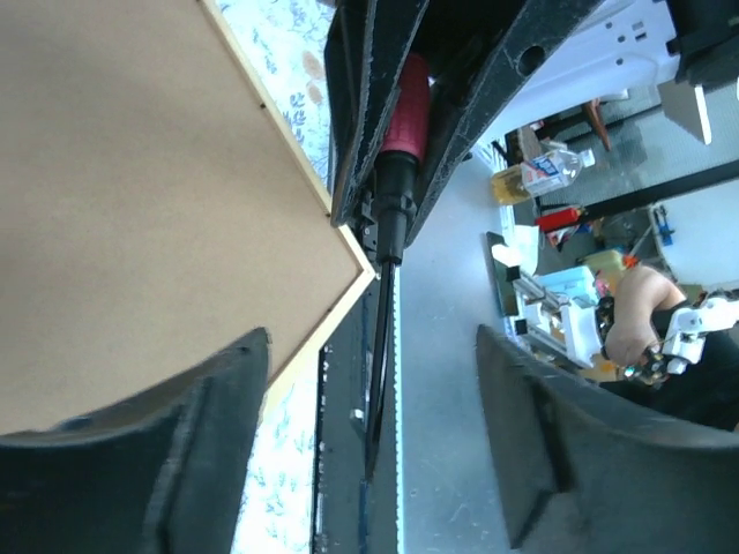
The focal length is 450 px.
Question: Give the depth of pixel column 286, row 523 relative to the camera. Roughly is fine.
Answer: ~365 millimeters

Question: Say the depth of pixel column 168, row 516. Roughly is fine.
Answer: ~69 millimeters

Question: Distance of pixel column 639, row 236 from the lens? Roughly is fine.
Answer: ~4447 millimeters

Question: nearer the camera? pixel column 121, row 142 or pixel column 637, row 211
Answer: pixel column 121, row 142

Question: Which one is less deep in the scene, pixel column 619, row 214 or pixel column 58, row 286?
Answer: pixel column 58, row 286

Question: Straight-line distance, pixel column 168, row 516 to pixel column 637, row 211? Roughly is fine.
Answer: ~5115 millimeters

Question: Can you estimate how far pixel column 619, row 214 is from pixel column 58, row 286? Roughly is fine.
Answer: ~4961 millimeters

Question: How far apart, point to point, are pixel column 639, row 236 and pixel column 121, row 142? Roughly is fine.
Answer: ~4986 millimeters

